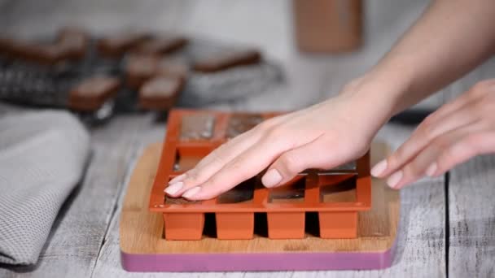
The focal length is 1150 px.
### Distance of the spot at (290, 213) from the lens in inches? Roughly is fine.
Approx. 35 inches

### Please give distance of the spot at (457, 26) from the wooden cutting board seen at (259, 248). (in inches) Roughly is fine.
Approx. 11 inches

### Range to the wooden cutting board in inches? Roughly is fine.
Approx. 35 inches

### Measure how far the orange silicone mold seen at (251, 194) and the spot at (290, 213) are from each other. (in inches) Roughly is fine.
Approx. 2 inches

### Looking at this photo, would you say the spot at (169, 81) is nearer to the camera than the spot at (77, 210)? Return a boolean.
False

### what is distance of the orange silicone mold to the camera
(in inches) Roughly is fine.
Approx. 37 inches

